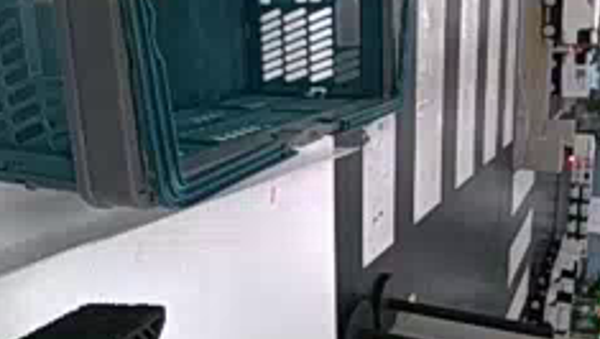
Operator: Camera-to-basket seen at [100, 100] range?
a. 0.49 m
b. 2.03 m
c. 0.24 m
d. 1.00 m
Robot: c. 0.24 m
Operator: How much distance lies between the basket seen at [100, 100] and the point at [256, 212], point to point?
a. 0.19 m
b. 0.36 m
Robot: b. 0.36 m
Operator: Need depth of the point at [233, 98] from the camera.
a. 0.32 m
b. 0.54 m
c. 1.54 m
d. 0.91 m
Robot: b. 0.54 m
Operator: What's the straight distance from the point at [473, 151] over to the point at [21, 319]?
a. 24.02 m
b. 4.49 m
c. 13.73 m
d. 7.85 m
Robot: b. 4.49 m
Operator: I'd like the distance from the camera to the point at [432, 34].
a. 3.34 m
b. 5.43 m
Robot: a. 3.34 m
